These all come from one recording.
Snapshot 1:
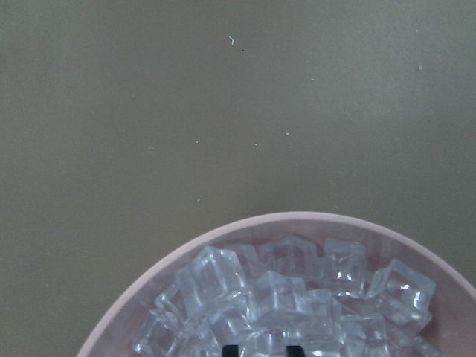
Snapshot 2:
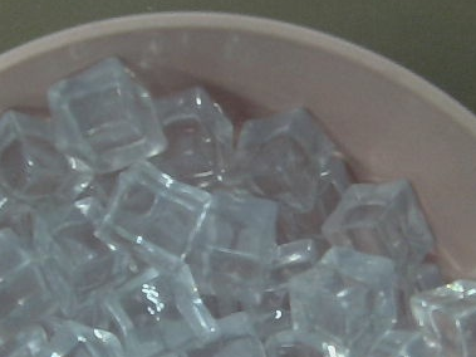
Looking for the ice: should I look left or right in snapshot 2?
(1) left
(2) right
1
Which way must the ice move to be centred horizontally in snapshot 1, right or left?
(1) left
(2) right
1
